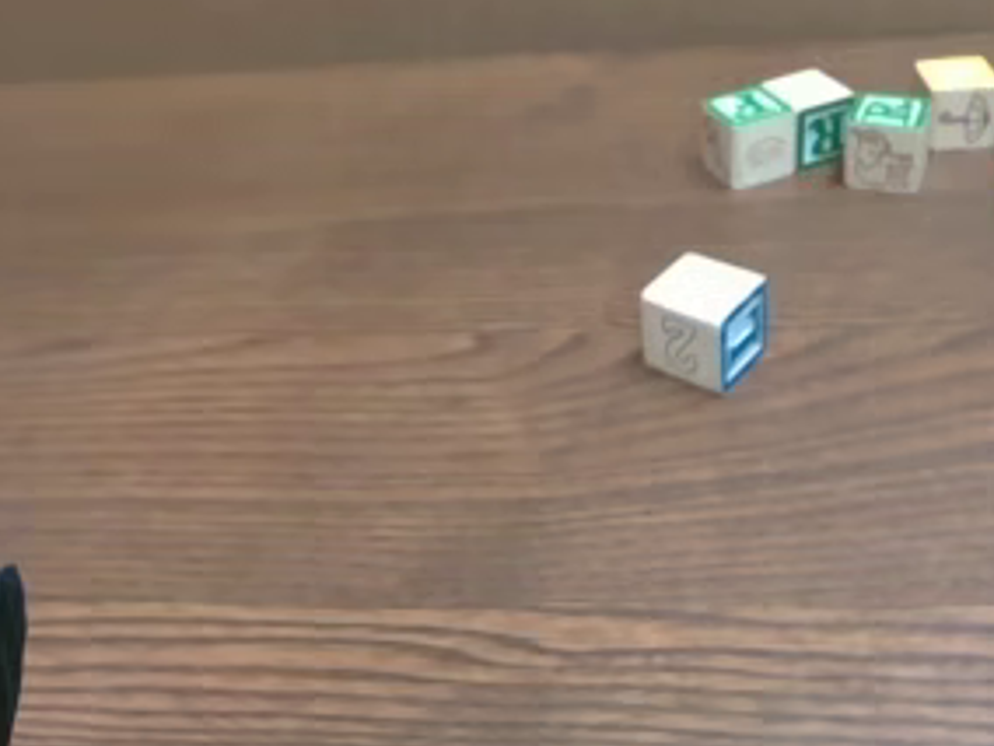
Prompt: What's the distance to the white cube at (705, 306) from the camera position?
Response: 35.8 centimetres

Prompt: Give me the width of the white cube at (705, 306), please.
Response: 4.3 centimetres

